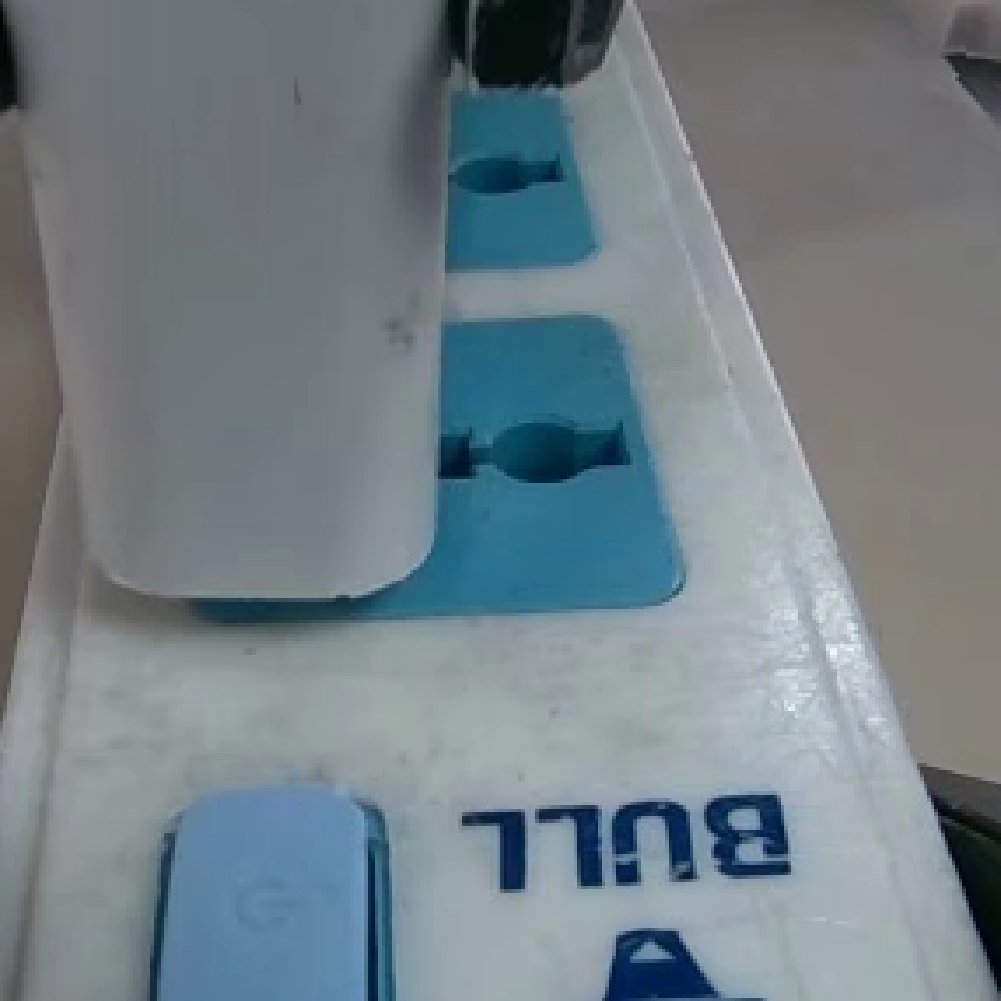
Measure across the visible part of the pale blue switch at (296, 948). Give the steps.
Real size ≈ 1.1 cm
Edges: (159, 948), (372, 948)
Size in the image = 372 - 159 = 213 px
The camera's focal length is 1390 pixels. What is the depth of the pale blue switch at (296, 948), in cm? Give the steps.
Distance = focal length × real size / size in the image = 1390 × 1.1 / 213 = 7.2 cm
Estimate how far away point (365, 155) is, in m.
0.069
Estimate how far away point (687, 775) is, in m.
0.081
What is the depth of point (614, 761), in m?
0.082
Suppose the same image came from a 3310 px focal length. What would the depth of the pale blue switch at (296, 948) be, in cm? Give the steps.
Distance = focal length × real size / size in the image = 3310 × 1.1 / 213 = 17.1 cm
